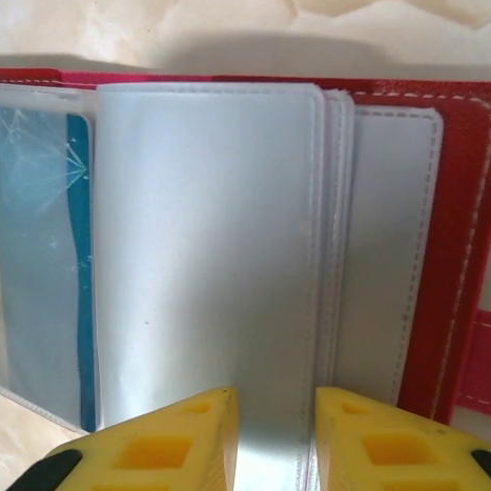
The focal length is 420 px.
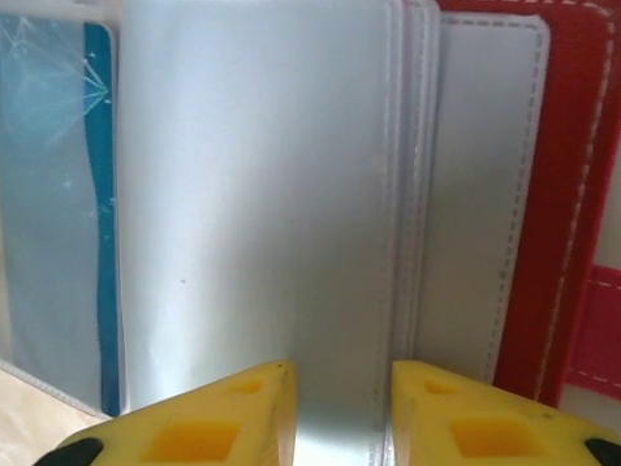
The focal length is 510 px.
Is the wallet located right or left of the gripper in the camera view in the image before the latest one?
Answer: Left.
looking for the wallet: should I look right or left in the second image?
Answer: Left.
